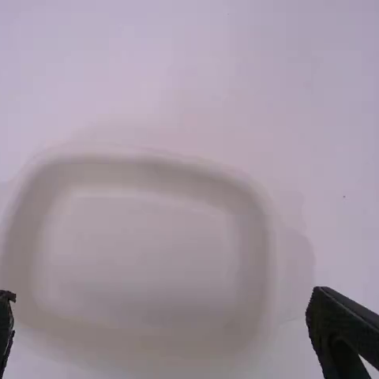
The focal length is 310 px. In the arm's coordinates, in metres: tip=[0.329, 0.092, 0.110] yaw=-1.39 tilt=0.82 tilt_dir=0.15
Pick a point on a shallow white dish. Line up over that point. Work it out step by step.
Shallow white dish: pixel (266, 205)
Where the gripper would land: (157, 308)
Offset right in the image ≈ 0.077 m
Offset up in the image ≈ 0.068 m
Image right, in the arm's axes = (cos(yaw), sin(yaw)) = (cos(-1.39), sin(-1.39)) = (0.180, -0.984)
Image up, in the arm's axes = (-sin(yaw), cos(yaw)) = (0.984, 0.180)
Move = offset right · image right + offset up · image up = 0.077 · (0.180, -0.984) + 0.068 · (0.984, 0.180) = (0.081, -0.064) m
New position = tip + move = (0.329, 0.092) + (0.081, -0.064) = (0.410, 0.028) m
Distance to move = √(0.081² + (-0.064)²) = 0.103 m
Lined up already (within 0.02 m)? 0.103 ≥ 0.02, so no
